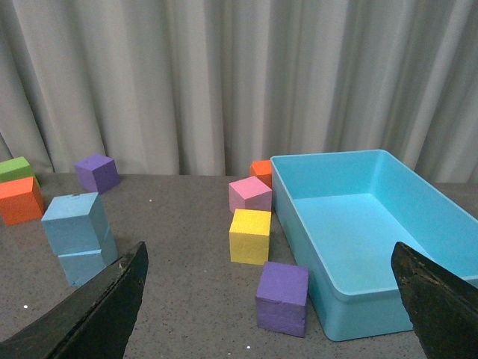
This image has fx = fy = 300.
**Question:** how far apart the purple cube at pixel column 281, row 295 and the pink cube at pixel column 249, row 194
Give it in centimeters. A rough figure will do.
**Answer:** 22

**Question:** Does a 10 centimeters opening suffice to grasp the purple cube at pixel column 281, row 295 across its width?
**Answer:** Yes

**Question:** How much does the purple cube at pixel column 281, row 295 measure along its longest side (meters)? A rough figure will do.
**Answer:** 0.08

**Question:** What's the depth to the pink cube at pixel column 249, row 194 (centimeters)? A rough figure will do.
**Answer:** 52

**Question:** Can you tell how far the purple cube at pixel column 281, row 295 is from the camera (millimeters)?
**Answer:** 340

